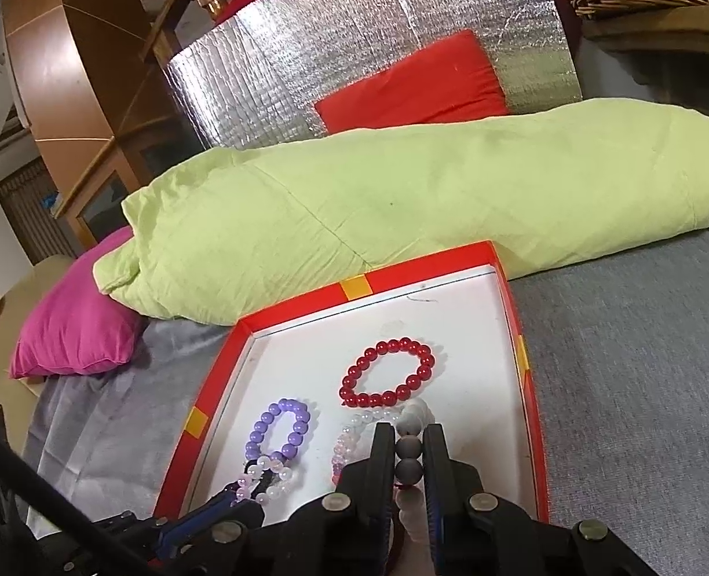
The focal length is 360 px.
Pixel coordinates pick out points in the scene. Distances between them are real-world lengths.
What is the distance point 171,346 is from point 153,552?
0.451 m

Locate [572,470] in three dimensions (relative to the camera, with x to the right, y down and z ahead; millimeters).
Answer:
(106, 88, 133)

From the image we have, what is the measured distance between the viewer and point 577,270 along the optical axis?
25.0 centimetres

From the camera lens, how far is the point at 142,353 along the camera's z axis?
54.3 cm

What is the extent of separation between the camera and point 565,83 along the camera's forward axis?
24.32 inches

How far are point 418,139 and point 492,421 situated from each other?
0.256 metres

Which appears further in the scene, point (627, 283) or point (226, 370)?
point (226, 370)

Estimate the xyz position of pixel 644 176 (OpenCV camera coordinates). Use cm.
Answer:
(22.1, -10.0, 20.2)

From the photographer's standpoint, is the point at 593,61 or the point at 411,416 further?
the point at 593,61

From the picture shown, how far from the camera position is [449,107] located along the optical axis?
0.666m

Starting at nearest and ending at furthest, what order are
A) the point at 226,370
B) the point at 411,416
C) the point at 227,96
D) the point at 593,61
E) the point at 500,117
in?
the point at 411,416, the point at 226,370, the point at 500,117, the point at 593,61, the point at 227,96

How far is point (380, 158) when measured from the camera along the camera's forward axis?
1.024 feet

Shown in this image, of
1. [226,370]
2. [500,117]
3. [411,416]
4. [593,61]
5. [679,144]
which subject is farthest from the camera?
[593,61]

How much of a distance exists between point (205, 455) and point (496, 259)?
29.1 cm

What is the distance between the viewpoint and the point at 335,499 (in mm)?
73

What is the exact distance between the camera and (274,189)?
0.341 metres

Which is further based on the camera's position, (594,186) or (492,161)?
(492,161)

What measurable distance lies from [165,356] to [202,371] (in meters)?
0.176

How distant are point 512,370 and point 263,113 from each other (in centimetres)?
91.9

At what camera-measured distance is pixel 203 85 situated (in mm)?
826

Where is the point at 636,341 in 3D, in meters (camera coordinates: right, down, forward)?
(0.177, 0.028, 0.171)

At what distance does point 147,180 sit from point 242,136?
0.287 metres

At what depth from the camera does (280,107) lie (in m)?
0.847
